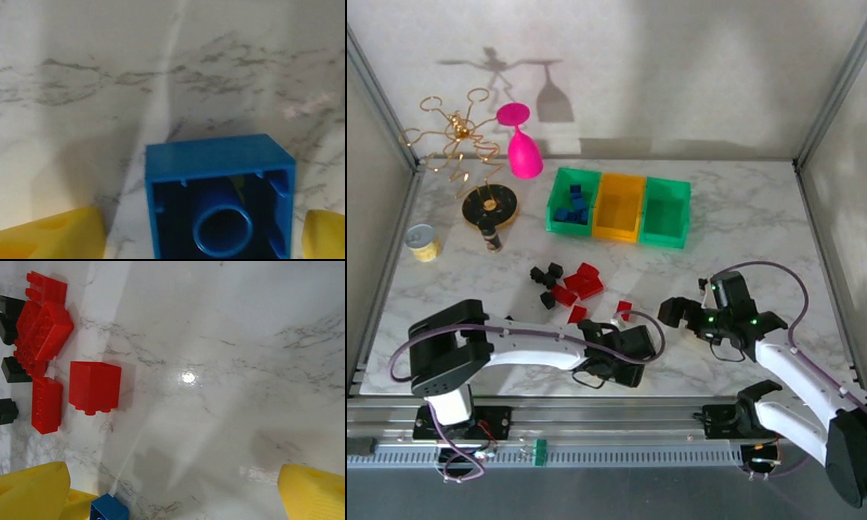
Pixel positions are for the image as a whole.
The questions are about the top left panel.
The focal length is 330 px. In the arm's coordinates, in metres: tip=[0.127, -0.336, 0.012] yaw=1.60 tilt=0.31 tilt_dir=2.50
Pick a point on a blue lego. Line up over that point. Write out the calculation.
Blue lego: at (218, 233)
Going straight down, the gripper lands at: (203, 225)
Offset right in the image ≈ 0.000 m
Offset up in the image ≈ 0.007 m (measured in the arm's xy plane; from this camera angle, the point appears below the landing spot)
Image right, in the arm's axes = (cos(yaw), sin(yaw)) = (cos(1.60), sin(1.60)) = (-0.029, 1.000)
Image up, in the arm's axes = (-sin(yaw), cos(yaw)) = (-1.000, -0.029)
Move = offset right * image right + offset up * image up = 0.000 * (-0.029, 1.000) + 0.007 * (-1.000, -0.029) = (-0.007, 0.000) m
Target = tip + move = (0.127, -0.336) + (-0.007, 0.000) = (0.120, -0.336) m
Length of the move = sqrt((-0.007)^2 + 0.000^2) = 0.007 m
Already lined up (within 0.02 m)? 0.007 < 0.02, so yes
